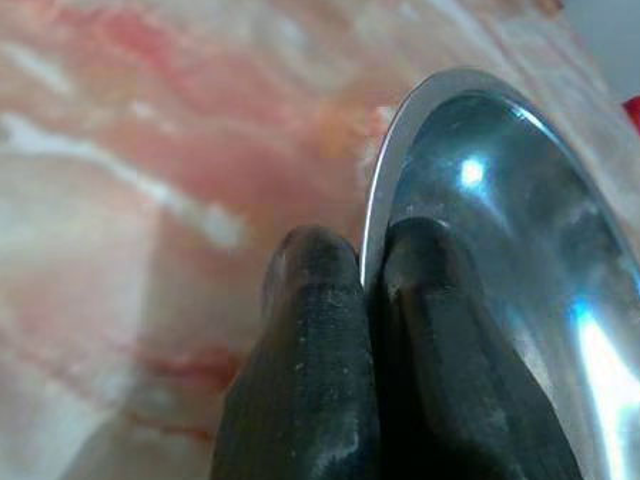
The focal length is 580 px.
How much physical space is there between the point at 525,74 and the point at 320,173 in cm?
31.9

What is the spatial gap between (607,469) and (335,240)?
7.04 inches

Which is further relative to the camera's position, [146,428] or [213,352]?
[213,352]

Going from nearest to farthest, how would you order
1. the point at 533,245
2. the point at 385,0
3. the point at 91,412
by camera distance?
1. the point at 91,412
2. the point at 533,245
3. the point at 385,0

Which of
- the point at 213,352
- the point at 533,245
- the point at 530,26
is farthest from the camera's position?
the point at 530,26

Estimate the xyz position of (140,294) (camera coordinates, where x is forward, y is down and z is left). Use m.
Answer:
(0.150, 0.014, 0.046)

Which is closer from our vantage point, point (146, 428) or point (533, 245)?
point (146, 428)

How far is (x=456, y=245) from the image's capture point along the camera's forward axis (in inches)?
3.58

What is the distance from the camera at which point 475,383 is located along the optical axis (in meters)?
0.062

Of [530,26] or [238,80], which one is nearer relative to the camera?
[238,80]

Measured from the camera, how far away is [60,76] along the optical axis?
17.6cm

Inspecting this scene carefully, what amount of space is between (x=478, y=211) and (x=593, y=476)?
0.106 meters

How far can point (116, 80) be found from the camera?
188 mm

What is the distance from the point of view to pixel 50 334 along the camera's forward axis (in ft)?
0.430

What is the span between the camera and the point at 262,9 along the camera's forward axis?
272mm

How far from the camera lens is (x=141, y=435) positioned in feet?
0.430

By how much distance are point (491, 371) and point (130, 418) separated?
9.5 cm

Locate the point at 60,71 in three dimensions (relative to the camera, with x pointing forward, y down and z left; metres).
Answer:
(0.176, -0.052, 0.080)

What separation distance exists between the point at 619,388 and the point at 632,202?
0.288 meters

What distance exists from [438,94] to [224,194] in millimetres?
78

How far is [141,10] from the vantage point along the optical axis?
0.217m

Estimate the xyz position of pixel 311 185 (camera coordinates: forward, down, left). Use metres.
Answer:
(0.218, -0.020, 0.003)

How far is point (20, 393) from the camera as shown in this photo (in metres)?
0.121
